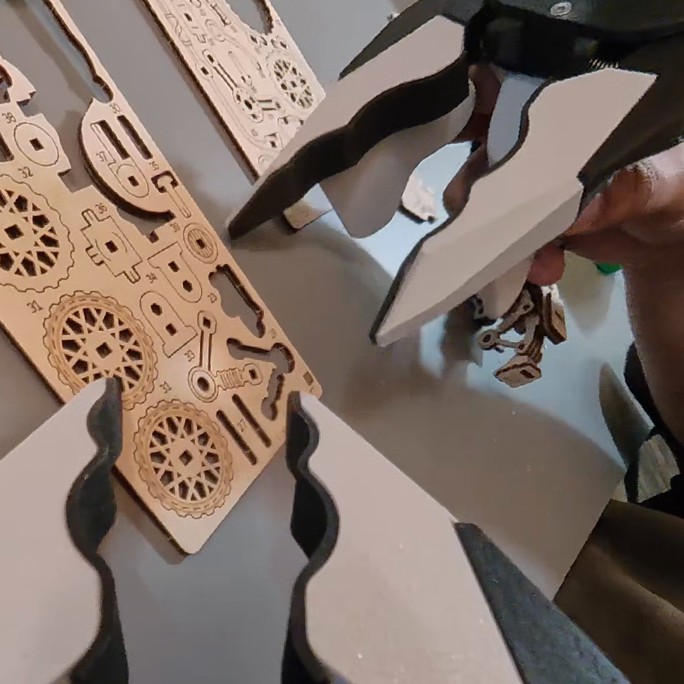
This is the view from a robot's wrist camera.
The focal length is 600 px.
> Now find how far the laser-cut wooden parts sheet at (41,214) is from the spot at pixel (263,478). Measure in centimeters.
9.8
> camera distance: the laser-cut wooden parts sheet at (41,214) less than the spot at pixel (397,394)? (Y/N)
Y
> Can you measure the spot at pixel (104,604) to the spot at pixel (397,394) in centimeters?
20.3
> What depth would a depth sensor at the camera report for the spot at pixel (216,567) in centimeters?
15.4
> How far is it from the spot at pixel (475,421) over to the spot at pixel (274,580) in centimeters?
16.8
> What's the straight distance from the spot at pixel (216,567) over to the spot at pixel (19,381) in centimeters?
7.1
